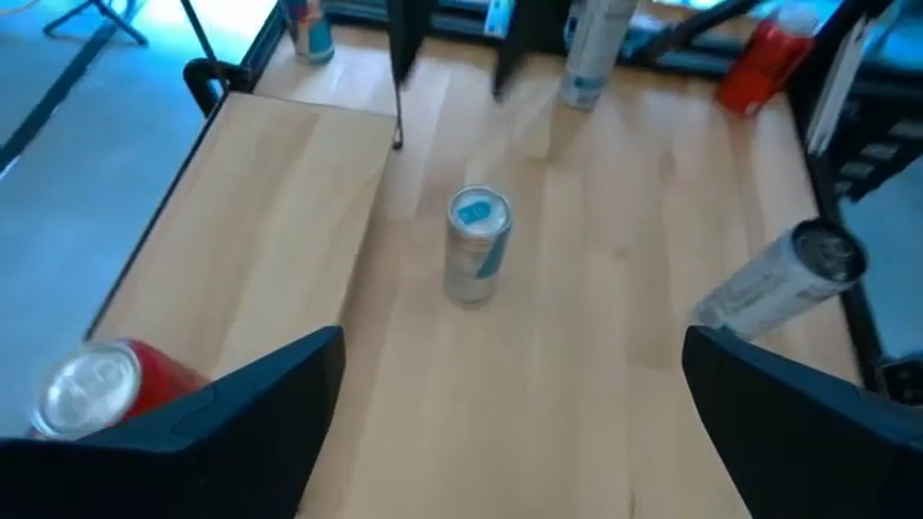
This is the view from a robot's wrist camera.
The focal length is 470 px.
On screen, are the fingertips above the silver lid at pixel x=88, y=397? yes
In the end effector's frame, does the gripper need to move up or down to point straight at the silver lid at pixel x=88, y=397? down
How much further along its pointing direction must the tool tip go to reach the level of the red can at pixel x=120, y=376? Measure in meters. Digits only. 0.119
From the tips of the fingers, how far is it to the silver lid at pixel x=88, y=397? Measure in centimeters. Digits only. 25.4
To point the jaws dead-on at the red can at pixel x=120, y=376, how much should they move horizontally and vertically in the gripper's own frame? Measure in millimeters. left by 199, down by 88
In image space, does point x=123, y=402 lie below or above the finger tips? below
